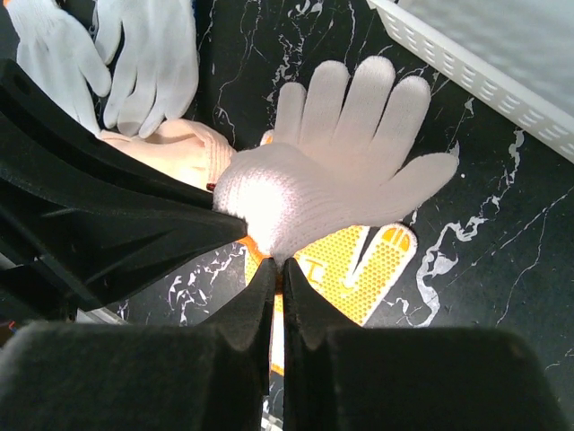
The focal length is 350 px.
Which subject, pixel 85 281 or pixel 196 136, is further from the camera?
pixel 196 136

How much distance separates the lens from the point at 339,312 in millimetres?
87

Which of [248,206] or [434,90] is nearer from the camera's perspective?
[248,206]

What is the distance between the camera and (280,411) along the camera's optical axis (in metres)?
0.11

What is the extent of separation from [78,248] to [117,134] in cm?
23.6

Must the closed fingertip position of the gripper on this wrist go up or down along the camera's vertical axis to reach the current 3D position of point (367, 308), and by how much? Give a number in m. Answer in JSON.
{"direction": "down", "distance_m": 0.054}

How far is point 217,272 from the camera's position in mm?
347

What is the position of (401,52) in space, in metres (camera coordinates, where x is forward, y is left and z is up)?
(0.269, -0.088, 0.128)

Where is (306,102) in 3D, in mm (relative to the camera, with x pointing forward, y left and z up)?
(287, -15, 95)

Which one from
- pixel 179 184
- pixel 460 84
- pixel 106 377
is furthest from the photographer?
pixel 460 84

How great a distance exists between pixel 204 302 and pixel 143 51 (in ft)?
0.85

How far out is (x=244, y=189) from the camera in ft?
0.56

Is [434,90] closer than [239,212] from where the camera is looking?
No

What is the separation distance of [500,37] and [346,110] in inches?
4.53

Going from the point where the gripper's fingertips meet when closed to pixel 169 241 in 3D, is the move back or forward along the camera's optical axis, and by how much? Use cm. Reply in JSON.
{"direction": "forward", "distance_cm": 2.4}

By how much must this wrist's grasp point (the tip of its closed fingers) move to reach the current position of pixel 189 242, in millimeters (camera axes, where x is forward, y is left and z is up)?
(30, 47, 8)

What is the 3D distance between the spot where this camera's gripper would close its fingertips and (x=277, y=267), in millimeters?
16

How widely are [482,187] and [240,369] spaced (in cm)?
26.0

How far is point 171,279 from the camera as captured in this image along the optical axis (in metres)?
0.37

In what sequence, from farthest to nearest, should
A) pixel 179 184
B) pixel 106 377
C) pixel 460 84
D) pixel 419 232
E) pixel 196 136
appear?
pixel 196 136
pixel 419 232
pixel 460 84
pixel 179 184
pixel 106 377

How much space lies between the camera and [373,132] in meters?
0.27

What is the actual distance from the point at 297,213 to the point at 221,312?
0.07 meters

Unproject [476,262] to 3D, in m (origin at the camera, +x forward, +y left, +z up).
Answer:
(0.260, -0.141, -0.032)

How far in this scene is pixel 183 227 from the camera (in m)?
0.17

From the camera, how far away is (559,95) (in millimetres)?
231

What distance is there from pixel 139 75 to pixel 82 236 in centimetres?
26.4

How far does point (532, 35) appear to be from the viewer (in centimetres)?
23.4
